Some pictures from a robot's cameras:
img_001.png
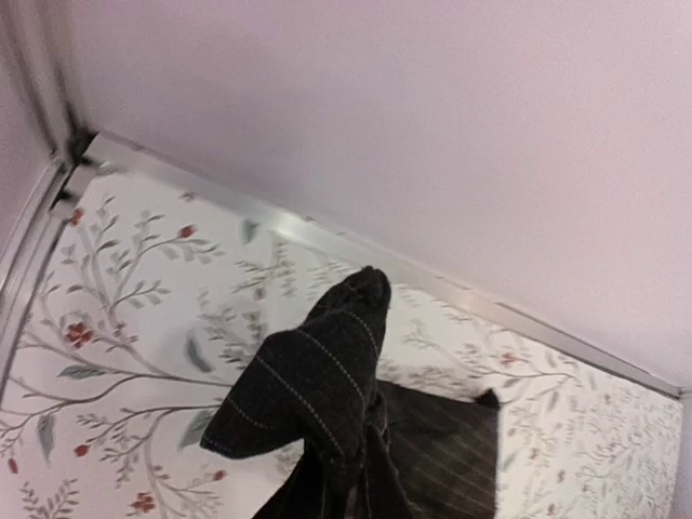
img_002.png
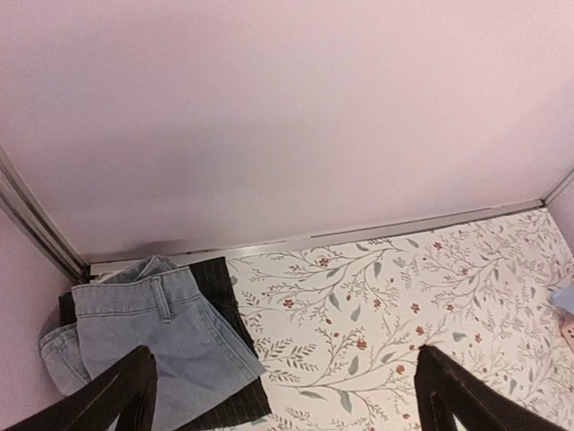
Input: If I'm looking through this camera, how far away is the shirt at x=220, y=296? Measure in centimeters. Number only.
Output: 41.4
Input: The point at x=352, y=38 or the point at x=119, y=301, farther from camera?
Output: point at x=119, y=301
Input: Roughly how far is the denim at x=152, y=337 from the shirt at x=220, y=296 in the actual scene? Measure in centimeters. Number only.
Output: 11.5
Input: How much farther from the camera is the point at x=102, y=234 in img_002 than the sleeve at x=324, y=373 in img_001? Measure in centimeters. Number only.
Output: 29.8
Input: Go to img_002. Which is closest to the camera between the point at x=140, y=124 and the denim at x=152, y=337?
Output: point at x=140, y=124
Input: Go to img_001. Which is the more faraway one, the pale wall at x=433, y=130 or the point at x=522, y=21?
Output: pale wall at x=433, y=130
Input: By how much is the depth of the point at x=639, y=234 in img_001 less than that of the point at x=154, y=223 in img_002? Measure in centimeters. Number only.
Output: 21.6
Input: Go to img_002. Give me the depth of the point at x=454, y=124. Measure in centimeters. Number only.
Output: 36.7
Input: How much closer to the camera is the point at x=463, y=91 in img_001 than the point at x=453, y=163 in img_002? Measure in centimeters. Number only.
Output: 30.4
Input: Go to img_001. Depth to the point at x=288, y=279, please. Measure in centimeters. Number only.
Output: 23.1
